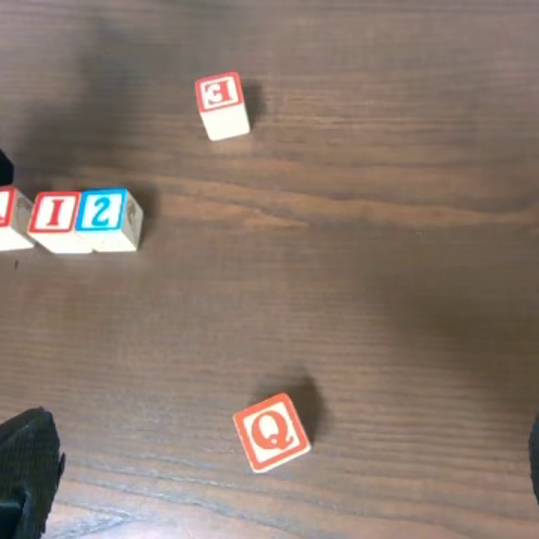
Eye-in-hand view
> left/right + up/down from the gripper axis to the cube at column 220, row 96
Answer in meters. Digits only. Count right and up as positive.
-0.046, 0.040
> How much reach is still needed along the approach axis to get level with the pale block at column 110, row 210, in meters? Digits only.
0.213
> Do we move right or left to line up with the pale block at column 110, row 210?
left
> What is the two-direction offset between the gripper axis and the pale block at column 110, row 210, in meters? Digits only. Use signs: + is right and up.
-0.110, -0.021
